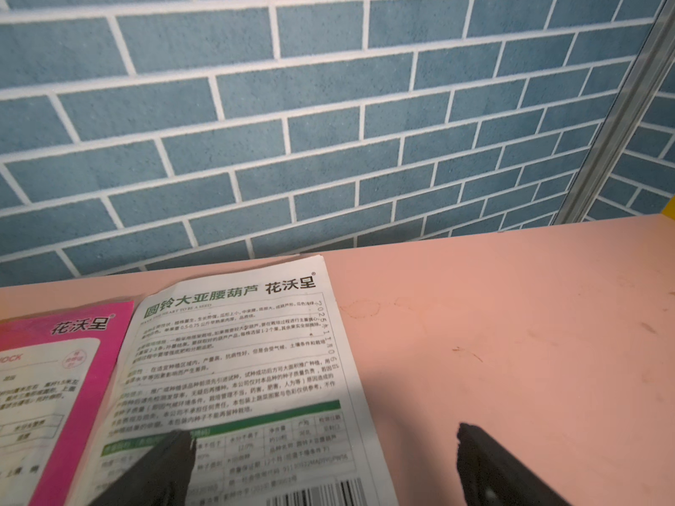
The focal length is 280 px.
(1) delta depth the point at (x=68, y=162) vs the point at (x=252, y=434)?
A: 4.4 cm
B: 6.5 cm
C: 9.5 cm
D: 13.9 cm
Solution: D: 13.9 cm
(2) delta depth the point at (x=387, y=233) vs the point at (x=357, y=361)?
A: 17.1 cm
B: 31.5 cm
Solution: B: 31.5 cm
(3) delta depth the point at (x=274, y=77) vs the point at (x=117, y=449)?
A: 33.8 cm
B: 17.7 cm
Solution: B: 17.7 cm
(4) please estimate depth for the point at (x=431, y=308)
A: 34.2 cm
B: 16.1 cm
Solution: B: 16.1 cm
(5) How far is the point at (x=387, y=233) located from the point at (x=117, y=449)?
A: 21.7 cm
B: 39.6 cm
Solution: B: 39.6 cm
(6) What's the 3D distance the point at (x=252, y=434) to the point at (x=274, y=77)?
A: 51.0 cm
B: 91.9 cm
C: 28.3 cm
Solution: C: 28.3 cm
